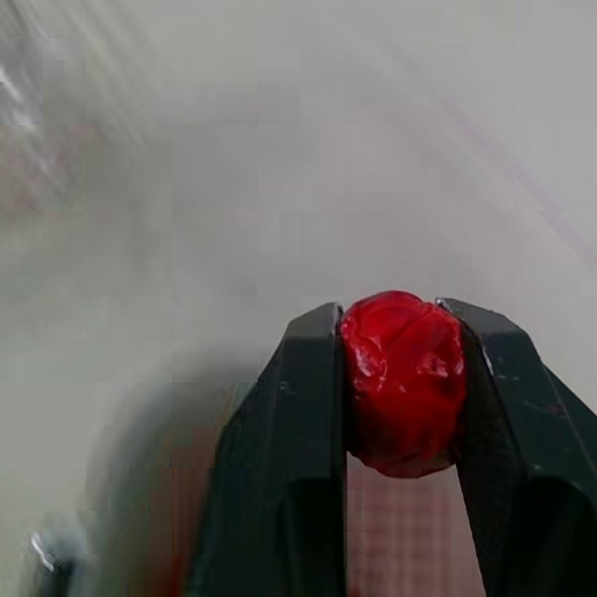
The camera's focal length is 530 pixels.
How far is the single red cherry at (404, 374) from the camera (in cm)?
7.7
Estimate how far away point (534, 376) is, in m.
0.067
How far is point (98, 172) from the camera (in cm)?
25.7
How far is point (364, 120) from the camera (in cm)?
29.4
